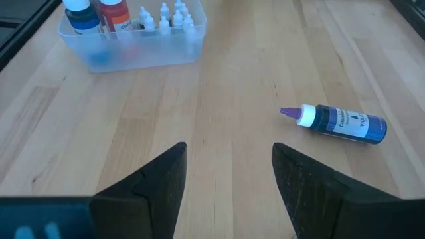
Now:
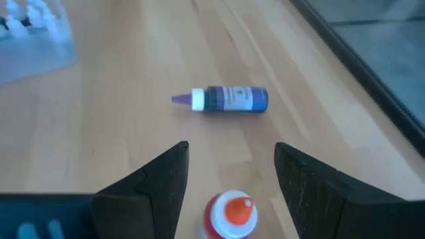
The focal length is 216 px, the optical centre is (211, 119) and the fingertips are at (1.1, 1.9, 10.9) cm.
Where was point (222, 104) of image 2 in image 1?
[333, 126]
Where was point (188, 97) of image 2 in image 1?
[297, 111]
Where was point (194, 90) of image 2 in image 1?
[305, 106]
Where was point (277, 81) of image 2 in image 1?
[392, 113]
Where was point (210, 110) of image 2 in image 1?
[317, 129]
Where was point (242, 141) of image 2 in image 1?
[347, 167]
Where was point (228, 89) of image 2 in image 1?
[342, 112]
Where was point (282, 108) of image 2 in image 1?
[396, 143]
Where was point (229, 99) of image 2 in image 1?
[342, 123]
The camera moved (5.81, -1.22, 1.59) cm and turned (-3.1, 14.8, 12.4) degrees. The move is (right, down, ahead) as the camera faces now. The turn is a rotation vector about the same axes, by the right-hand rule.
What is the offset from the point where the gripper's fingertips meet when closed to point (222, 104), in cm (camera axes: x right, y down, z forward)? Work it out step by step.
Match in image 1: (333, 126)
Lens distortion: small
With the camera's turn undone = (333, 126) rotated by (3.1, -14.8, -12.4) degrees = (266, 96)
Disparity in x = 266 - 222 = 44 px
Pixels from centre = 266 - 211 = 55 px
Depth = (focal length * move right - pixels from centre * move ahead) / disparity = (216 * 5.81 - 55 * 1.59) / 44 = (1254.96 - 87.45) / 44 = 1167.51 / 44 = 26.5 cm
Right of the camera = (x - centre x) * depth / focal length = (222 - 211) * 26.5 / 216 = 1.3 cm
Down from the camera = (y - centre y) * depth / focal length = (104 - 119) * 26.5 / 216 = -1.8 cm
Offset = (right, down, depth) - fingertips = (1.3, -1.8, 26.5) - (1.1, 1.9, 10.9) = (0.2, -3.7, 15.6) cm
Would closing now pinch that exact spot? no
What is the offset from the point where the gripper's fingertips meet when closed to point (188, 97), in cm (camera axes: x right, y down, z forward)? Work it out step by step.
Match in image 1: (297, 111)
Lens distortion: small
With the camera's turn undone = (297, 111) rotated by (3.1, -14.8, -12.4) degrees = (233, 89)
Disparity in x = 233 - 188 = 45 px
Pixels from centre = 233 - 211 = 22 px
Depth = (focal length * move right - pixels from centre * move ahead) / disparity = (216 * 5.81 - 22 * 1.59) / 45 = (1254.96 - 34.98) / 45 = 1219.98 / 45 = 27.1 cm
Right of the camera = (x - centre x) * depth / focal length = (188 - 211) * 27.1 / 216 = -2.9 cm
Down from the camera = (y - centre y) * depth / focal length = (97 - 119) * 27.1 / 216 = -2.8 cm
Offset = (right, down, depth) - fingertips = (-2.9, -2.8, 27.1) - (1.1, 1.9, 10.9) = (-4.0, -4.7, 16.2) cm
Would closing now pinch that exact spot? no
